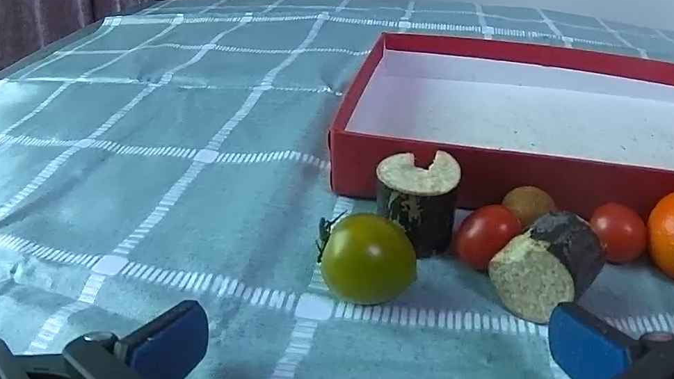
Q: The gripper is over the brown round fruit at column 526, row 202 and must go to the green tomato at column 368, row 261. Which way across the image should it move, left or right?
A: Left.
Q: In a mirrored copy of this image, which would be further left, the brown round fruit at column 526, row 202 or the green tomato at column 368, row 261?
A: The brown round fruit.
